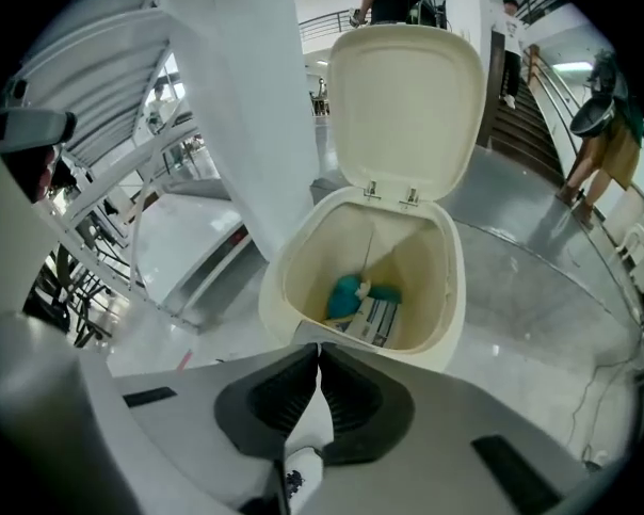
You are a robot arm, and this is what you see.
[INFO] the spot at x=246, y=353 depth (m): 0.47
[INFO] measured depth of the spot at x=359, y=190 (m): 0.26
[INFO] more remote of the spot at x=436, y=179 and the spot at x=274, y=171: spot at x=274, y=171
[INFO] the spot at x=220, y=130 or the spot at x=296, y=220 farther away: spot at x=296, y=220
